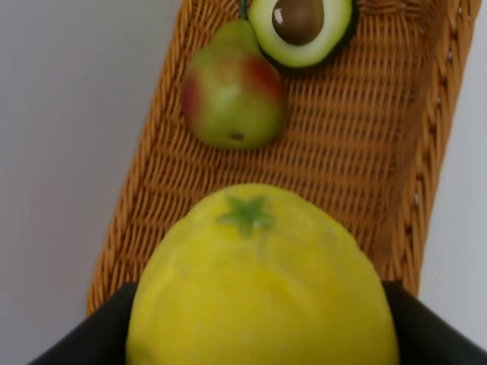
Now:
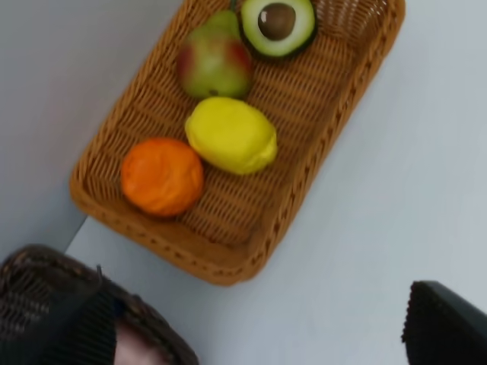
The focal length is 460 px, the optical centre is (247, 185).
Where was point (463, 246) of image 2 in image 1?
out of view
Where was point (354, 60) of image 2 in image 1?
[424, 37]
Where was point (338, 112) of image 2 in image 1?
[431, 123]
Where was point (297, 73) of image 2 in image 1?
[347, 79]
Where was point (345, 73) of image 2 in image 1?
[417, 58]
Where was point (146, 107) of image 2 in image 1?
[162, 183]
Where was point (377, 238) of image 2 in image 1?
out of view
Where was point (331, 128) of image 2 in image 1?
[426, 151]
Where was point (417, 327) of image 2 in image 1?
on the gripper
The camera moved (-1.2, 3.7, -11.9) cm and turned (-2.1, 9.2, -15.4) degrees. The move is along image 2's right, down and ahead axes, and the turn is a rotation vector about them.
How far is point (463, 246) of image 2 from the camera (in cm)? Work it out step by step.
Same point in image 1: out of view, so can't triangulate
Depth ~ 36.9 cm
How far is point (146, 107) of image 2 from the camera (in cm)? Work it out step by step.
Same point in image 1: (162, 183)
Lens distortion: small
With the camera's turn undone = (162, 183) rotated by (2.1, -9.2, 15.4) degrees = (89, 132)
Disparity in x = 89 - 146 = -57 px
Pixels from centre = 89 - 247 = -158 px
Depth = (focal length * move right - pixels from centre * move ahead) / disparity = (460 * (-1.2) - (-158) * (-11.9)) / (-57) = (-552 - 1880.2) / (-57) = -2432.2 / (-57) = 42.7 cm
